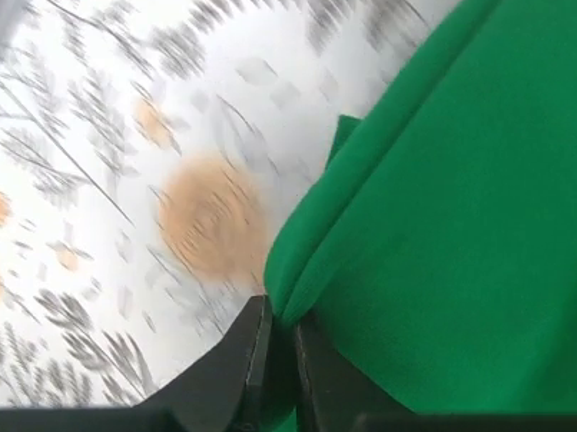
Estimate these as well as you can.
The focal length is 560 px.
1. I want to know how far the green t-shirt at (526, 185) is from the camera.
A: 15 centimeters
B: 32 centimeters
C: 3 centimeters
D: 7 centimeters
A: 15 centimeters
2. Check whether the distance from the camera to the point at (209, 168) is below 48 centimeters.
A: Yes
B: No
A: Yes
3. Is the point at (490, 255) set back farther from the camera than the point at (178, 109)?
A: Yes
B: No
B: No
4. between the point at (194, 103) and the point at (468, 289) which is further from camera
A: the point at (194, 103)
B: the point at (468, 289)
A: the point at (194, 103)
5. Give me the range from the camera to the point at (225, 371).
A: 34 centimeters
B: 5 centimeters
C: 9 centimeters
D: 18 centimeters
C: 9 centimeters
6. What's the camera depth reading for the point at (279, 145)?
A: 19 centimeters
B: 5 centimeters
C: 37 centimeters
D: 10 centimeters
A: 19 centimeters
